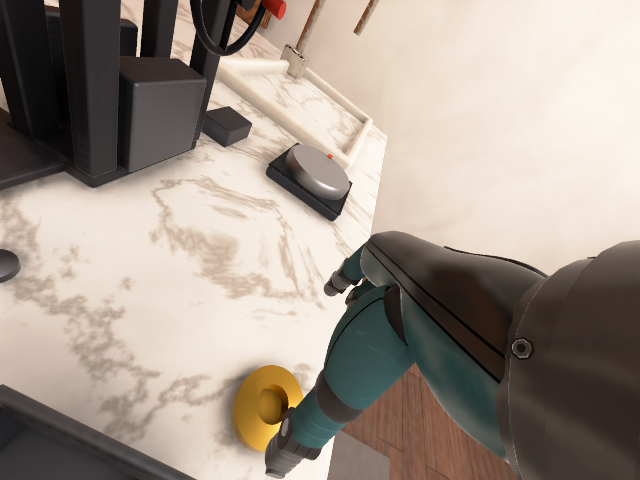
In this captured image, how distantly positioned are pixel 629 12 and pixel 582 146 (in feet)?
1.845

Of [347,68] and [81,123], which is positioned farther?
[347,68]

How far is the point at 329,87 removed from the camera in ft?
3.873

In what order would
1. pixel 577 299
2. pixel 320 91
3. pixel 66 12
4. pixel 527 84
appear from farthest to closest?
1. pixel 527 84
2. pixel 320 91
3. pixel 66 12
4. pixel 577 299

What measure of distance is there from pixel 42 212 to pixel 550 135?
199.1 cm

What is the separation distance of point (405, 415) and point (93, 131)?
1719mm

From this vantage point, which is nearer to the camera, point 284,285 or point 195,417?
point 195,417

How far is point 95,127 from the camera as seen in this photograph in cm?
23.3

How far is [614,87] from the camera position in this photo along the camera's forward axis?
46.86 inches

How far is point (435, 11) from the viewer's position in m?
1.203

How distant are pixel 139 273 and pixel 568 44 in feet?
6.196

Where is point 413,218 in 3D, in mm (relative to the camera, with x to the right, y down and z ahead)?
(705, -162, 1840)

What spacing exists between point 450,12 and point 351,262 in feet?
5.398

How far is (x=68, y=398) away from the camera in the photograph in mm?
175

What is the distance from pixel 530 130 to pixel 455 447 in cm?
185.8

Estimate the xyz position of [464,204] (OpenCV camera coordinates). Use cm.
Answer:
(99.8, -24.5, 168.5)

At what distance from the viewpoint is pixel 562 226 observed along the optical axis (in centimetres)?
160.2

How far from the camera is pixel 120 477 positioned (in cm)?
16.4

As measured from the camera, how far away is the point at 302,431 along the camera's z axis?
10.4cm

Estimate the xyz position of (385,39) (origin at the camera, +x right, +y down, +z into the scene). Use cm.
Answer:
(35.1, -107.6, 130.9)

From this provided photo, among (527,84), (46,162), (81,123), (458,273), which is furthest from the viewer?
(527,84)

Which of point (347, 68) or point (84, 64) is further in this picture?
point (347, 68)

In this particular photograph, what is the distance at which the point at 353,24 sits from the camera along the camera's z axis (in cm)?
130.9
